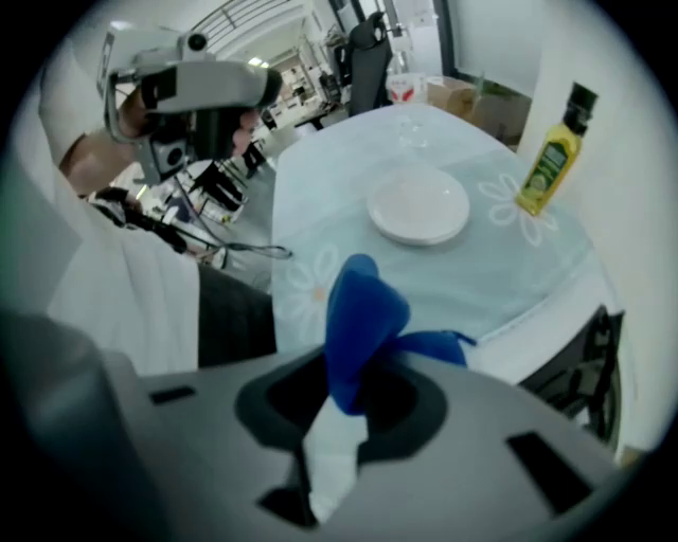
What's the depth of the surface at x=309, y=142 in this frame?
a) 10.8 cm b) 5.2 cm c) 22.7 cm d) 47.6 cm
d

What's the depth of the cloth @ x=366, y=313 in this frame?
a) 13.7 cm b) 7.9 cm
b

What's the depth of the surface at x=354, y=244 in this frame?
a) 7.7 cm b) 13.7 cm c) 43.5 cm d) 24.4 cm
d

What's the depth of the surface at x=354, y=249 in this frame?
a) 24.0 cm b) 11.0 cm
a

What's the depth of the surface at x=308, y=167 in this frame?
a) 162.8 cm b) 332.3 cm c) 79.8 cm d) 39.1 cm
d

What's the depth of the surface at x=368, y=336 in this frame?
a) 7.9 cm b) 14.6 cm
a

